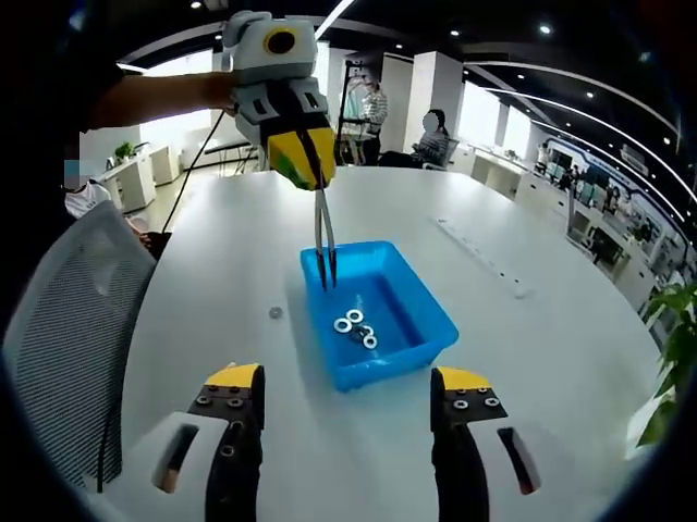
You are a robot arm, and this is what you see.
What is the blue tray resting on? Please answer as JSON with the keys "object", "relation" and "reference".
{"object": "blue tray", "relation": "on", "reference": "white table"}
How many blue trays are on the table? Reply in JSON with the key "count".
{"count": 1}
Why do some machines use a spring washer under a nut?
A spring washer keeps tension on the joint to help stop the nut from working loose with vibration.
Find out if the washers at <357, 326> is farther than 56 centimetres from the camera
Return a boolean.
False
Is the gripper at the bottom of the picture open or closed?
The gripper is open, with a wide gap between its two fingers.
